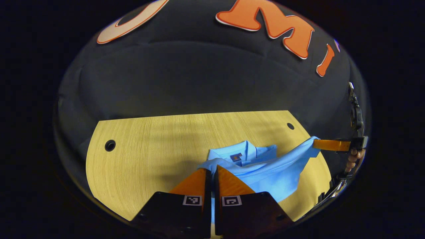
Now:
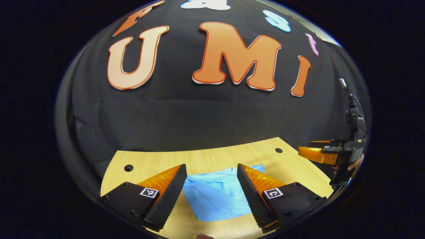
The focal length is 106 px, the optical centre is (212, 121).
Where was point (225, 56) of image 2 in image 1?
[262, 10]
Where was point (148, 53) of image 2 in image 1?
out of view
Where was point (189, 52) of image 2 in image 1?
out of view
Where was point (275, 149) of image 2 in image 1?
[287, 124]
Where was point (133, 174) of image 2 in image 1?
[116, 154]
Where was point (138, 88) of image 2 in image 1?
[130, 32]
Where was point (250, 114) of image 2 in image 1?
[276, 77]
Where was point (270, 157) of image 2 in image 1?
[283, 132]
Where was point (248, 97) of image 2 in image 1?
[279, 57]
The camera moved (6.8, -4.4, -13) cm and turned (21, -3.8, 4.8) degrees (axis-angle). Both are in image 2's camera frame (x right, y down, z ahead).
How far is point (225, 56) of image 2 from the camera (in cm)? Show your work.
In image 1: (262, 10)
Lens distortion: too large to triangulate
Depth by eye ≈ 30.8 cm
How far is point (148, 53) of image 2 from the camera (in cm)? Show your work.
In image 1: out of view, so can't triangulate
Depth by eye ≈ 25.0 cm
